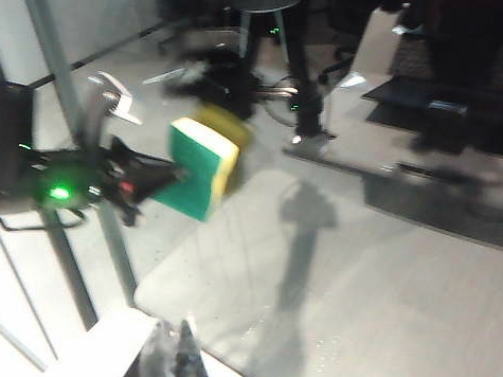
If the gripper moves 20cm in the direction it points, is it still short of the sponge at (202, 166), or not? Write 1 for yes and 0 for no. 1
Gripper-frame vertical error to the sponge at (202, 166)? 21.1cm down
